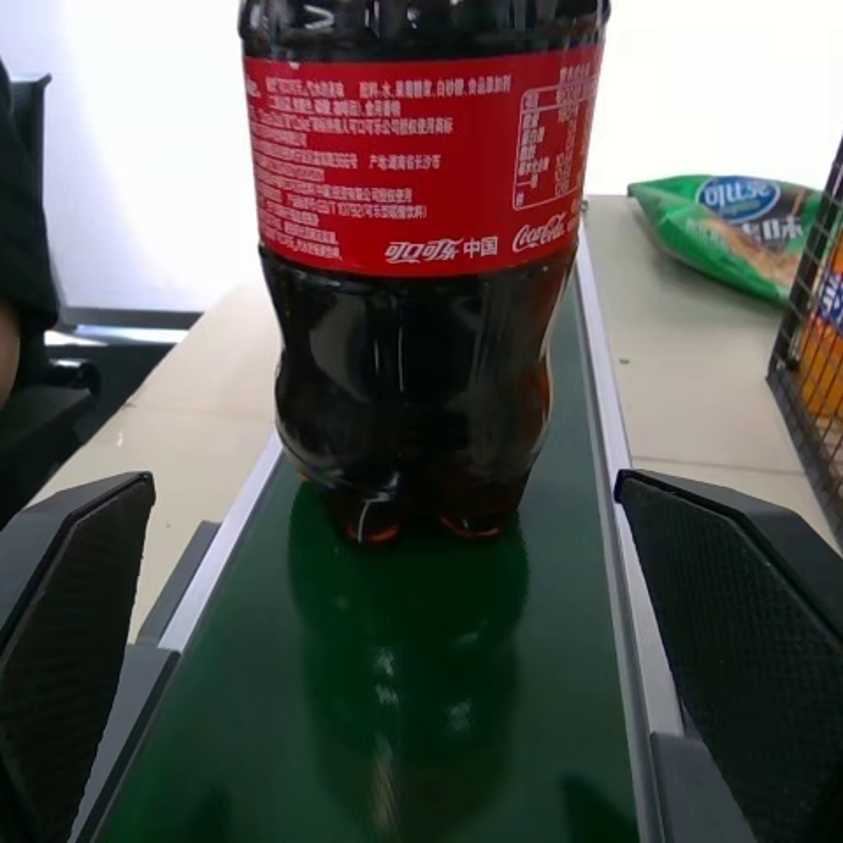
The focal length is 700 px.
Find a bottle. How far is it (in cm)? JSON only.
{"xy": [418, 127], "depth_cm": 10.3}
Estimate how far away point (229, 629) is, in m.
0.137
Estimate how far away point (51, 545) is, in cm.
7.1
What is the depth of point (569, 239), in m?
0.127
